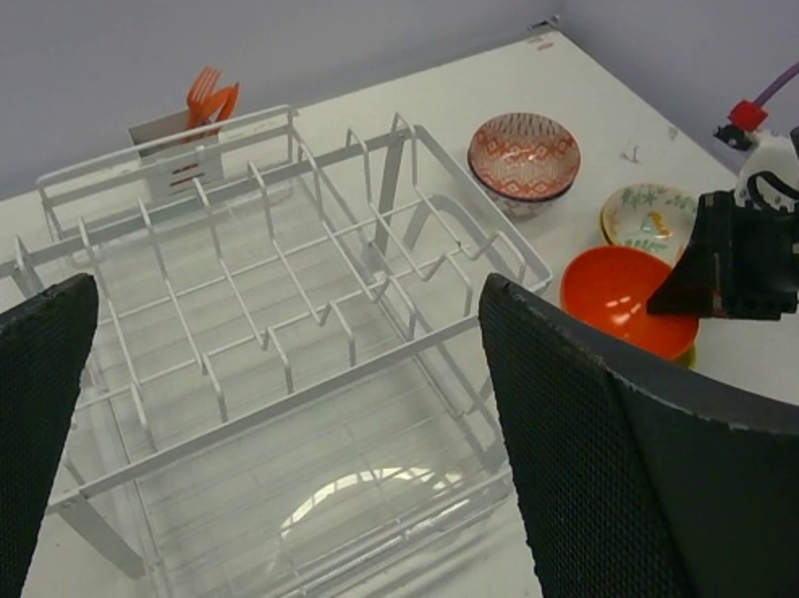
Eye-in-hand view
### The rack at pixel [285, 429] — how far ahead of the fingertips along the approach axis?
In the gripper's forward direction, the gap from the tips to the rack at pixel [285, 429] measures 14.9 cm.

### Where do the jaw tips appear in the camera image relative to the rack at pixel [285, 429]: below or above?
The jaw tips appear above the rack at pixel [285, 429] in the camera image.

